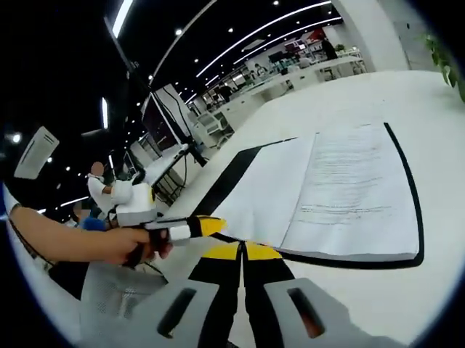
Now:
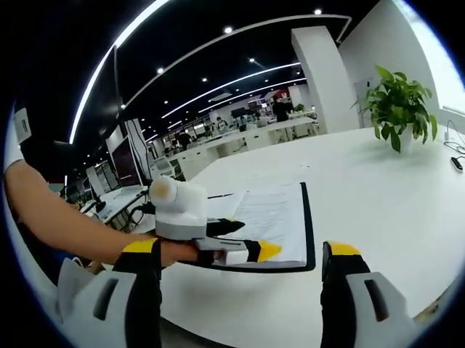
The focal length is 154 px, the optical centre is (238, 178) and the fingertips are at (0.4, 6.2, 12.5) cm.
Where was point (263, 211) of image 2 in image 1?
[349, 160]
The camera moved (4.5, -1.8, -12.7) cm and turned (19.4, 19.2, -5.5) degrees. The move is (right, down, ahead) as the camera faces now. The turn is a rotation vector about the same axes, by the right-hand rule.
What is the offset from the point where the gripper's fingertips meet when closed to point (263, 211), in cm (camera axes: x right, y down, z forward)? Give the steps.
In image 1: (349, 160)
Lens distortion: too large to triangulate
Estimated depth ≈ 38.6 cm
Right of the camera ≈ 6.4 cm
Down from the camera ≈ 8.6 cm
From the fingertips = (right, down, depth) − fingertips = (6.4, 8.6, 38.6) − (0.4, 6.2, 12.5) = (6.0, 2.4, 26.1) cm
Between the fingers? no
